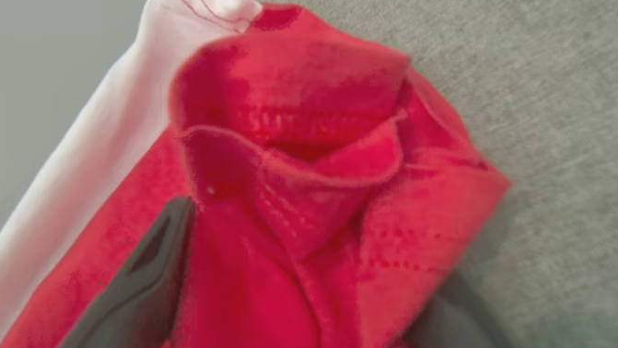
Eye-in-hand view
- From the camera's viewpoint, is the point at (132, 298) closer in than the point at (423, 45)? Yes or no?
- Yes
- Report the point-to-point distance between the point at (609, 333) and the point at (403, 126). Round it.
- 0.05 metres
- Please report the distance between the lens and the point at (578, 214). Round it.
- 0.08 metres
